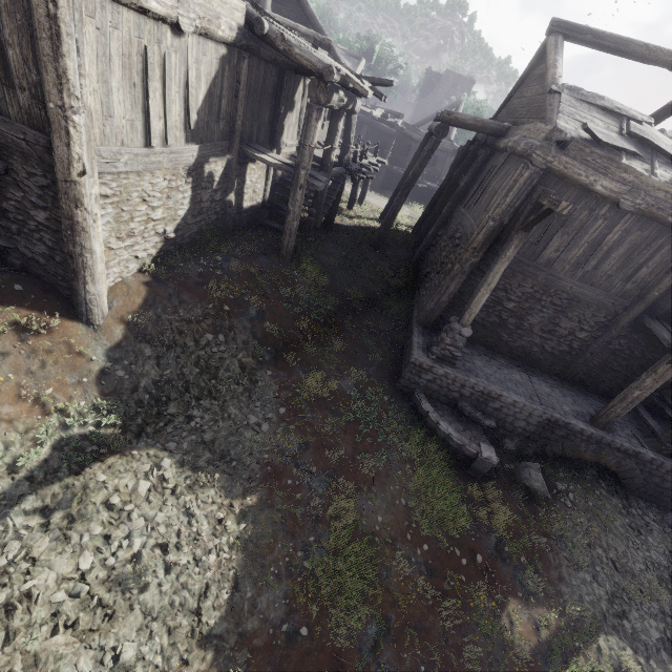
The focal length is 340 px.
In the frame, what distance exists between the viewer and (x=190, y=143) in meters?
7.80

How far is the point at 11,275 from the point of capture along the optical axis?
20.6 feet

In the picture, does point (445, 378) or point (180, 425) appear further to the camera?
point (445, 378)

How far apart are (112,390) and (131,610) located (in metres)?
3.78

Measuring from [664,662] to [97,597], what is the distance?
35.7ft

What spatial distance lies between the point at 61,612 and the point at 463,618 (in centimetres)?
664

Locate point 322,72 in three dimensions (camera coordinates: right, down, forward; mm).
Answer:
(-316, -6324, 8078)

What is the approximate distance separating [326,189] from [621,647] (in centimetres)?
1390

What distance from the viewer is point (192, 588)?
540cm

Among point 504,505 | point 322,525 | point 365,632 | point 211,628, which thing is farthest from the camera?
point 504,505

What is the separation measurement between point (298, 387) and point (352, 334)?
2.89 meters

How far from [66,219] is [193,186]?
3.53 m

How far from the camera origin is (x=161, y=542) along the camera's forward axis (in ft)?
18.6

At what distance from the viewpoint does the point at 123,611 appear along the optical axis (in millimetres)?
4957

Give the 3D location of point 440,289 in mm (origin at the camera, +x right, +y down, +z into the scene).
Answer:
(3204, -1433, 10305)

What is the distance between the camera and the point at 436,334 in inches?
433

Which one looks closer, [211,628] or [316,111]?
[211,628]

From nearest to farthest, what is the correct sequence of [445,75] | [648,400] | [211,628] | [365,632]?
[211,628]
[365,632]
[648,400]
[445,75]

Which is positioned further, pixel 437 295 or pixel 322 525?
pixel 437 295

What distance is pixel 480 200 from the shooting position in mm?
10859

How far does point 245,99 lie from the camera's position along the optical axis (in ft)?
30.3

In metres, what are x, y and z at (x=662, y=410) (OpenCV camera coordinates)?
(10.91, 2.48, 11.24)

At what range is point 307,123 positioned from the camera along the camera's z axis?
8.76 meters
